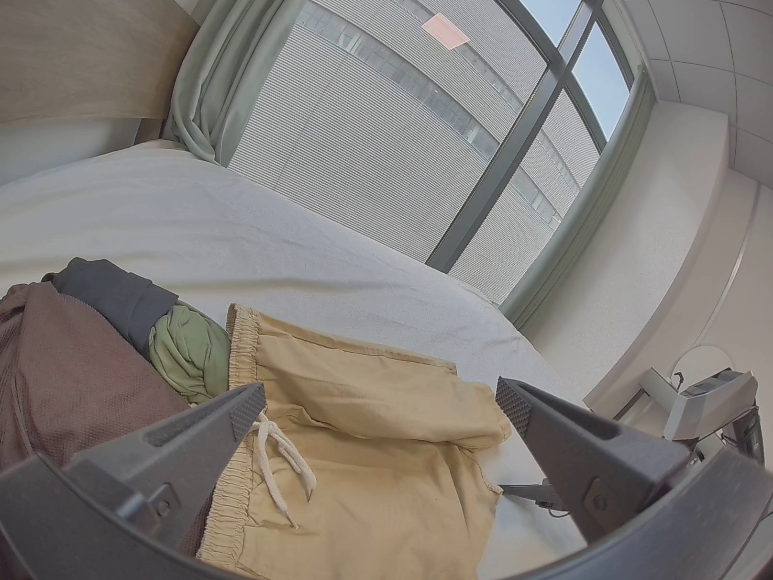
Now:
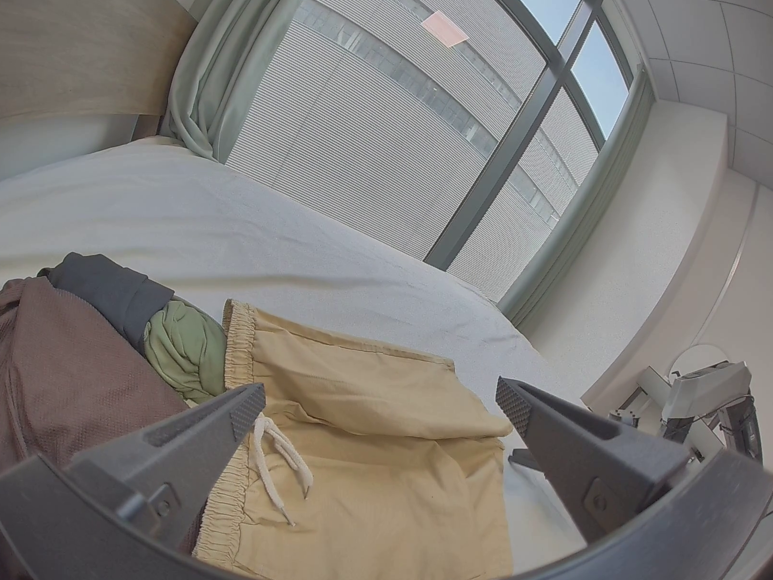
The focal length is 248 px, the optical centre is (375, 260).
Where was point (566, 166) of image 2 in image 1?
[567, 168]
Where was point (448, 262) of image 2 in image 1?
[450, 264]
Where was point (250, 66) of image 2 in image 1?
[252, 70]
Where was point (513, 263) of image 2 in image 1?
[516, 265]
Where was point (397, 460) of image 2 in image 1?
[400, 463]
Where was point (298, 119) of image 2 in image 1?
[300, 122]
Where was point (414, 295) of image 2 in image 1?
[416, 298]
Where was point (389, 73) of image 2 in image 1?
[390, 76]
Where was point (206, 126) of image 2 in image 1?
[209, 129]
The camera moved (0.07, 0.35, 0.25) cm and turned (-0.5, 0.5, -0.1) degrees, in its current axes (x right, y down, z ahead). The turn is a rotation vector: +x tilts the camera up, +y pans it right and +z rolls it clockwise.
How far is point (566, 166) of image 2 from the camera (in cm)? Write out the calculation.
Match in image 1: (567, 168)
Lens distortion: too large to triangulate
Depth: about 148.1 cm
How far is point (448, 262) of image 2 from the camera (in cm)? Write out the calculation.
Match in image 1: (450, 264)
Lens distortion: small
Corrected for the turn = (450, 264) rotated by (0.5, -0.5, 0.1) degrees = (448, 262)
Disparity in x = 448 - 448 = 0 px, too small to triangulate
Depth: about 149.7 cm
